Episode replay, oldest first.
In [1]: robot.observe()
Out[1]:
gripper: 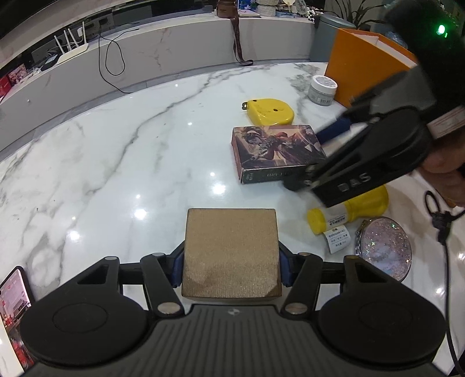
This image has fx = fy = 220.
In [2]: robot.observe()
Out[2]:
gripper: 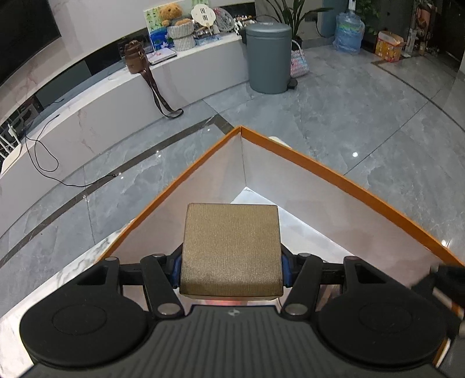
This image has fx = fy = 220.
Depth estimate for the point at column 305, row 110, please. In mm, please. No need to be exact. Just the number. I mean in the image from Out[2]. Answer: 1038
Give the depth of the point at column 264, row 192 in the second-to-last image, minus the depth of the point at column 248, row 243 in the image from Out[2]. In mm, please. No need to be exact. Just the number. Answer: 89
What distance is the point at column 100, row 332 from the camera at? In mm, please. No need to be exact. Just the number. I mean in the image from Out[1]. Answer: 42
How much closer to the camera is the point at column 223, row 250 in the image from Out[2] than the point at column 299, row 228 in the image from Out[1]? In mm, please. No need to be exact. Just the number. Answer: 72
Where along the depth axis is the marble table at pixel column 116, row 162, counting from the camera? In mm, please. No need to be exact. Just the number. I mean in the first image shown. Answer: 222
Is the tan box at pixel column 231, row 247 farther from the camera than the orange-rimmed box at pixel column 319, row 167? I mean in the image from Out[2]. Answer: nope
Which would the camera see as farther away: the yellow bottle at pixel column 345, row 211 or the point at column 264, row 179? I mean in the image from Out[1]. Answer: point at column 264, row 179
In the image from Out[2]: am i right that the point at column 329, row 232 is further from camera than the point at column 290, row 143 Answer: nope
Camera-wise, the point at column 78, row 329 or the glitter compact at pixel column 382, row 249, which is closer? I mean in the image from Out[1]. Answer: point at column 78, row 329
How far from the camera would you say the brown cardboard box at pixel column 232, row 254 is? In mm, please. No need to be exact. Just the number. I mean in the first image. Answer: 122
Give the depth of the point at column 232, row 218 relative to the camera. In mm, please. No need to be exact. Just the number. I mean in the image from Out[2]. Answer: 125
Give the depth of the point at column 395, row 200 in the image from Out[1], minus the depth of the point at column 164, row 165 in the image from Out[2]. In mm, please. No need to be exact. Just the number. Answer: -715
